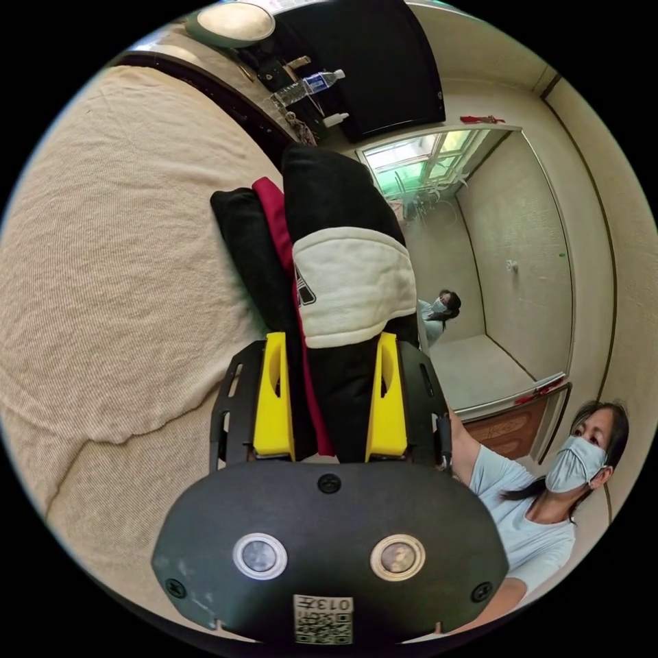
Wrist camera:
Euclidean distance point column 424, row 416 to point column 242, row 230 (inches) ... 7.9
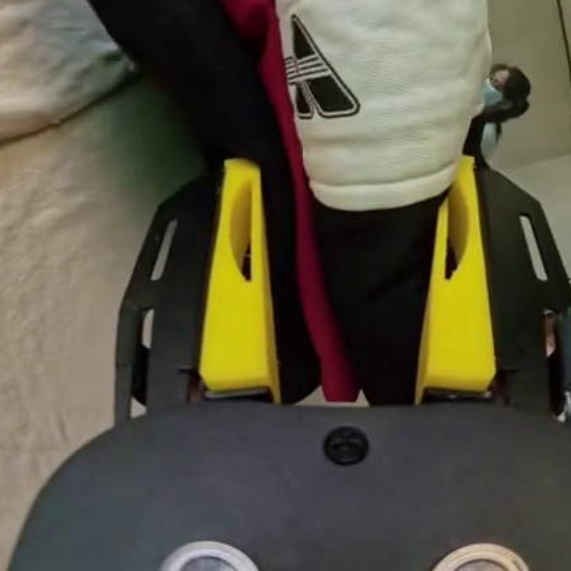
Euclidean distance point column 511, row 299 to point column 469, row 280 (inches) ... 0.4
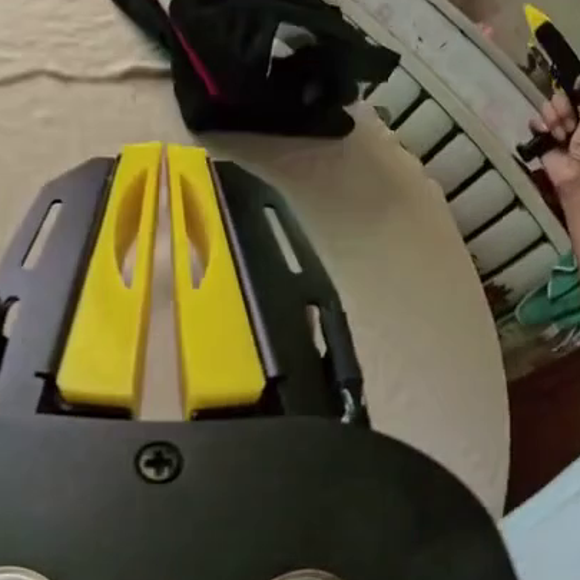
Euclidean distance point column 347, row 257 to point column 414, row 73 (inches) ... 31.9
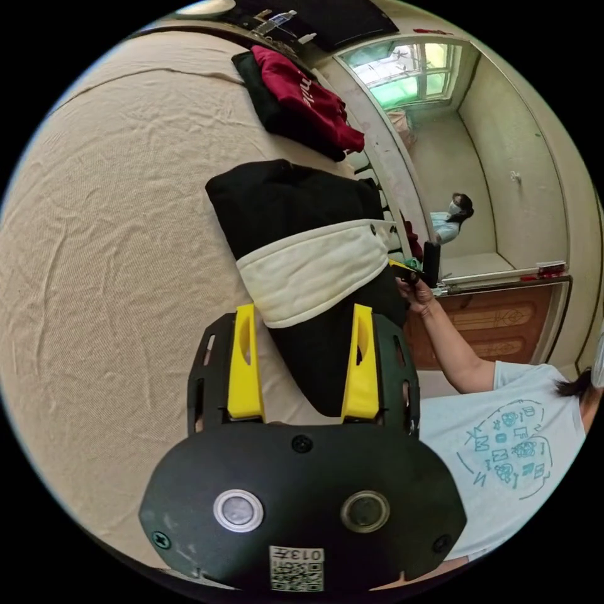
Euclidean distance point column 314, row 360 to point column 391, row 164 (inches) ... 45.1
